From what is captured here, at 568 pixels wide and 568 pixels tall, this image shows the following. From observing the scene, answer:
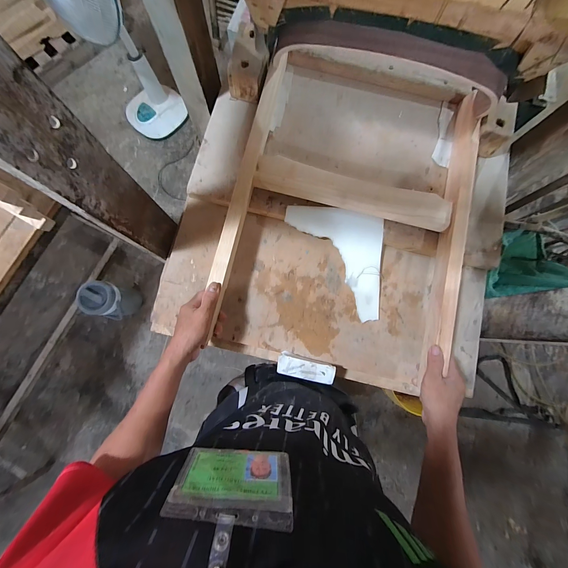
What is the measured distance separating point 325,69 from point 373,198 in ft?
1.28

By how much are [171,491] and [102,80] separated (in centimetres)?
228.3

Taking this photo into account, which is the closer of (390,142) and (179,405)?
(390,142)

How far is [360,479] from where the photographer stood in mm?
314

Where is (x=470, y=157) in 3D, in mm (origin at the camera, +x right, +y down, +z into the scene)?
(428, -291, 595)

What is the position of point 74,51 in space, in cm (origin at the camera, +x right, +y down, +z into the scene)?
(-128.6, -143.7, 160.2)

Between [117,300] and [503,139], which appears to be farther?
[117,300]

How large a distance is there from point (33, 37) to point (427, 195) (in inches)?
91.40

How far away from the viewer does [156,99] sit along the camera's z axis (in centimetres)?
151.9

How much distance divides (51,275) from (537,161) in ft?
6.85

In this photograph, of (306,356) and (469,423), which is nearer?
(306,356)

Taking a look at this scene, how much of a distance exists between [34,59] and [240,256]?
2.03m

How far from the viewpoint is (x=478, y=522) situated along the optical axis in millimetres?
1322

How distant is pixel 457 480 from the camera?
41.3 centimetres

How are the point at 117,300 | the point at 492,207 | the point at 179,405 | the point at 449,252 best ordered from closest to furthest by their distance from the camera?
the point at 449,252
the point at 492,207
the point at 117,300
the point at 179,405

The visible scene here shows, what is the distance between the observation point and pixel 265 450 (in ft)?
0.95

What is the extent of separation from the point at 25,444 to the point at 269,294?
5.425 feet

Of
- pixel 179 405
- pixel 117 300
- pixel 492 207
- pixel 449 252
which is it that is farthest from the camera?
pixel 179 405

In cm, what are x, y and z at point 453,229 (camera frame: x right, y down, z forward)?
(36.5, -11.9, 56.2)

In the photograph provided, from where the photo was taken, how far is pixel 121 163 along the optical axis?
1.56 m

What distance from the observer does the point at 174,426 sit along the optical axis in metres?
1.35

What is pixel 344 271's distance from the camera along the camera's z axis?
62.5cm

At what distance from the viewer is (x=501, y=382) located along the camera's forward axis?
143.9 centimetres
